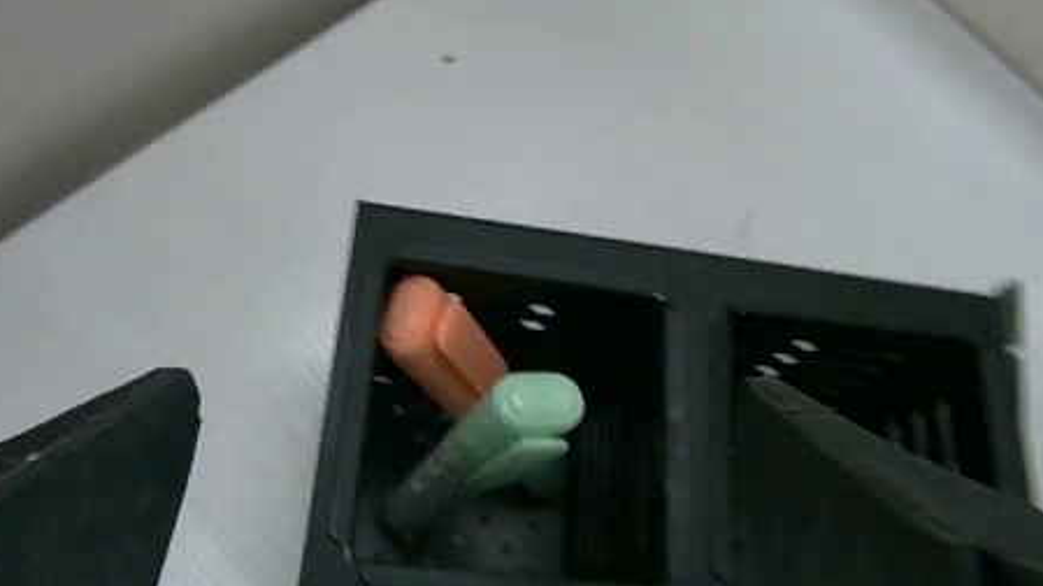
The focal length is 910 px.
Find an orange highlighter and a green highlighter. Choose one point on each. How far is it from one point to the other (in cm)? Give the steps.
Orange highlighter: pixel (435, 338), depth ≈ 22.7 cm
Green highlighter: pixel (512, 436), depth ≈ 21.1 cm
Offset in the image plane ≈ 2.9 cm
Depth offset = 22.7 - 21.1 = 1.6 cm
Straight-line distance = sqrt(offset in the image plane^2 + depth offset^2) = sqrt(2.9^2 + 1.6^2) = 3.3 cm
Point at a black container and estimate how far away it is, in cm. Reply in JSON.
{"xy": [635, 563], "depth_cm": 24.3}
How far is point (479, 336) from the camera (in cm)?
24.2
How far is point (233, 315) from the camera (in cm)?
35.6
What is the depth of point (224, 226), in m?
0.369
